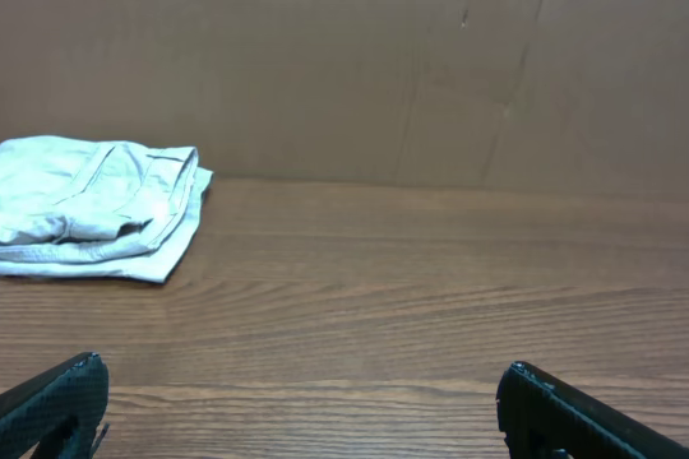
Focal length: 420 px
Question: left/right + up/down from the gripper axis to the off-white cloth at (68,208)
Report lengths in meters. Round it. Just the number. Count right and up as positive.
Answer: [-0.24, -0.09]

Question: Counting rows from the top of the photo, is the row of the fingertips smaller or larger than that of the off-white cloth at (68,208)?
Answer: larger

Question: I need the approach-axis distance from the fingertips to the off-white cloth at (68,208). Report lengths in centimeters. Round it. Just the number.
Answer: 31

